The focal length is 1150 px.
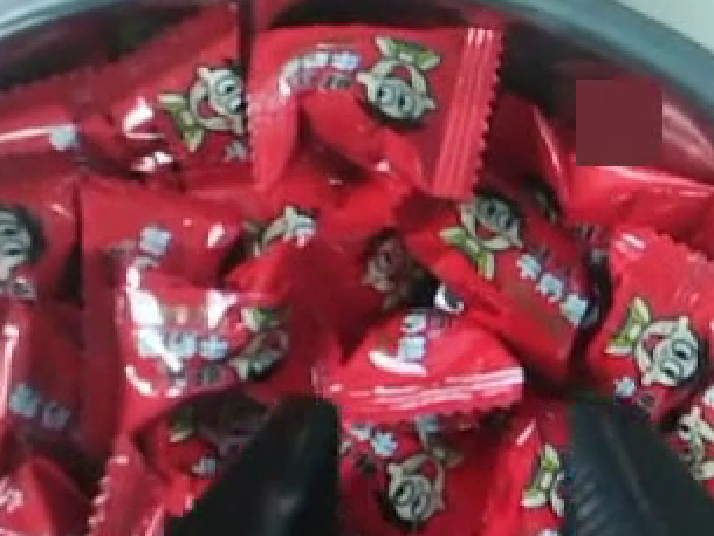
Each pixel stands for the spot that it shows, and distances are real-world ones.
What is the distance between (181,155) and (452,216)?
4.7cm

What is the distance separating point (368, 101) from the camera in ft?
0.577

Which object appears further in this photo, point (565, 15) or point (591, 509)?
point (565, 15)

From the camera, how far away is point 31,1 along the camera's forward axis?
188mm

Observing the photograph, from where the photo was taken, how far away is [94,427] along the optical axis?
18.3cm

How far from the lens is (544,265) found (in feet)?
0.603

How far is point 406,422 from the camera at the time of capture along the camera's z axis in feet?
0.594

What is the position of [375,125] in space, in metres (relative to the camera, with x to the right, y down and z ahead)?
(0.003, -0.022, 0.177)

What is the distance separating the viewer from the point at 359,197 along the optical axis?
0.184 metres

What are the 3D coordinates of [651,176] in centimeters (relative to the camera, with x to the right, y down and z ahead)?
(4.8, -1.5, 18.6)

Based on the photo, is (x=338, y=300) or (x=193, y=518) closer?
(x=193, y=518)

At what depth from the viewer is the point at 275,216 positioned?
18.9cm

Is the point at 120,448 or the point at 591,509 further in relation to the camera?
the point at 120,448

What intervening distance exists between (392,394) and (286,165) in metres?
0.040

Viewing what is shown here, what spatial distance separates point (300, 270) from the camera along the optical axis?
0.183 m

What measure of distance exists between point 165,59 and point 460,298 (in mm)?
63

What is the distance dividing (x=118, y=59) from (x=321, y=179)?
40 millimetres

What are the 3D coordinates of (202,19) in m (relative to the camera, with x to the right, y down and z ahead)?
(-0.026, -0.041, 0.192)

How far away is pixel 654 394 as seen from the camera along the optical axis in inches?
7.28

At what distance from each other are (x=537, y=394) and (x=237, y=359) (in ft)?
0.158
